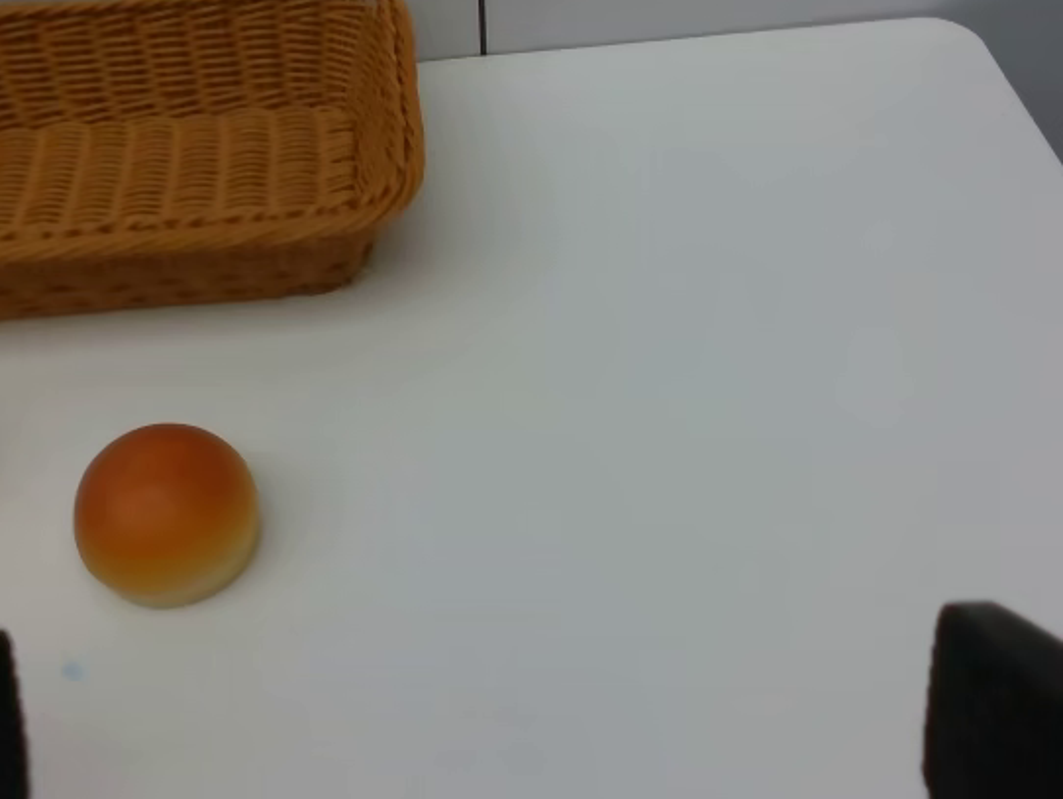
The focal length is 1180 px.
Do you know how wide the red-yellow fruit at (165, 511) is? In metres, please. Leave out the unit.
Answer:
0.06
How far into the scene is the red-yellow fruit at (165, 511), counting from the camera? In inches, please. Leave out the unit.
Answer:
16
